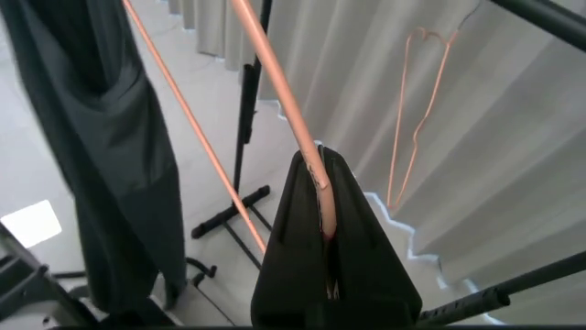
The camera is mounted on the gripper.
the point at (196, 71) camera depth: 179cm
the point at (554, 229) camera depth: 88cm
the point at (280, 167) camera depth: 150cm
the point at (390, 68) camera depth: 110cm
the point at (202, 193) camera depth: 132cm
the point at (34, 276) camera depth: 39cm
